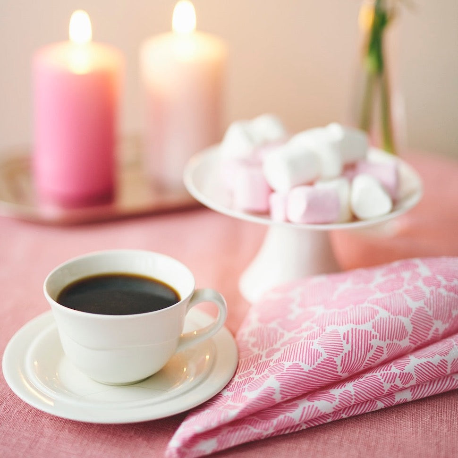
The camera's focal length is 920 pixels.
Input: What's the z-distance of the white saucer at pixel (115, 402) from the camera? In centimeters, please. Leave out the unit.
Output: 56.9
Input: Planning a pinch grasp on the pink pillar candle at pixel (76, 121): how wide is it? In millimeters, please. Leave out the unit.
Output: 74
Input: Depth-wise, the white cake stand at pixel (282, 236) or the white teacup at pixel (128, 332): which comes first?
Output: white teacup
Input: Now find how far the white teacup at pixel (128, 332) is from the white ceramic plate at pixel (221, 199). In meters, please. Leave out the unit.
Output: 0.181
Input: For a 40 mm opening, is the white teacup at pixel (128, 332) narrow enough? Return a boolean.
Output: False
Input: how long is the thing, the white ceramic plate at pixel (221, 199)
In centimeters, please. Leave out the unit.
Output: 18.7
